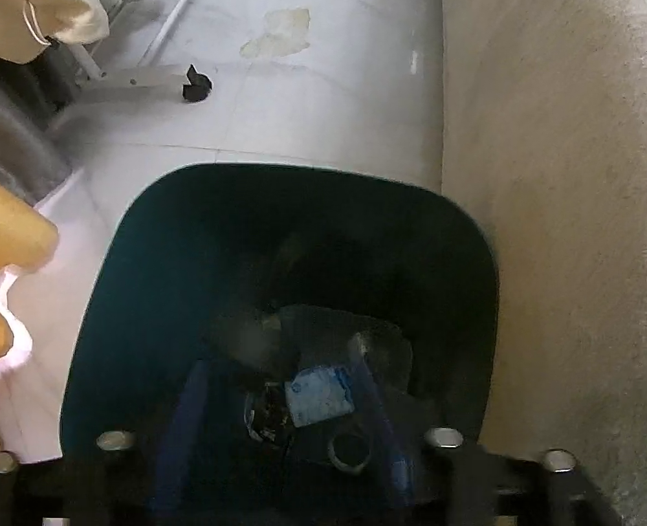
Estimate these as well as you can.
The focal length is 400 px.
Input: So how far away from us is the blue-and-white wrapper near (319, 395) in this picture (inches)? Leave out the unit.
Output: 16.2
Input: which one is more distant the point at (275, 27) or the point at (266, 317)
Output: point at (275, 27)
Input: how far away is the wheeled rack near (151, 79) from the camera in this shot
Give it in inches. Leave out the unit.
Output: 22.2
